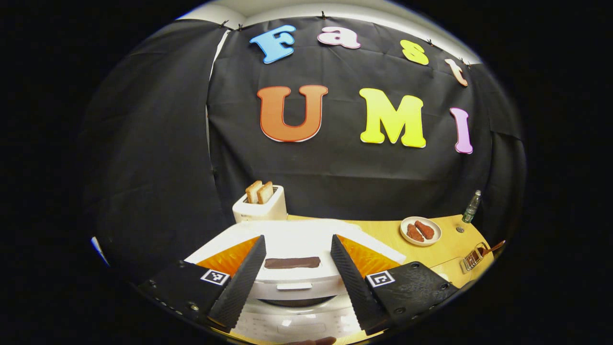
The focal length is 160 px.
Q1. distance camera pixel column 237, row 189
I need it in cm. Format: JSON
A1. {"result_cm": 78.4}

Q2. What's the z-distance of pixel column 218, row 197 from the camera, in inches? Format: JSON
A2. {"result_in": 30.1}

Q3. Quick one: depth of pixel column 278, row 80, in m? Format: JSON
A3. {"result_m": 0.602}

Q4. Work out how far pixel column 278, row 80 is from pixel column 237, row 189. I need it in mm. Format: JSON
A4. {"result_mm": 681}

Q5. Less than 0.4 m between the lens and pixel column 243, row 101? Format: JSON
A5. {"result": false}

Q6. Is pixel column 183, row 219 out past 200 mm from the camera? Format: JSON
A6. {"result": true}

